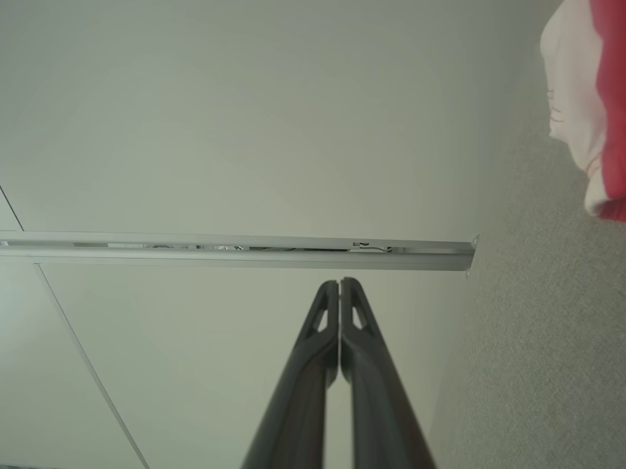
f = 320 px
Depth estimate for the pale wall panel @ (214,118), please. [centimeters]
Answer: 62
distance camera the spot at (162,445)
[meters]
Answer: 1.16
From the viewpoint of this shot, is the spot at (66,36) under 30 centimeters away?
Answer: No
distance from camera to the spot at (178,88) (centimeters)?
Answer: 61
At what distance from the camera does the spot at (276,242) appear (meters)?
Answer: 0.72
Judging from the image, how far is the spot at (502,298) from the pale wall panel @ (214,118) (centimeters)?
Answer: 56
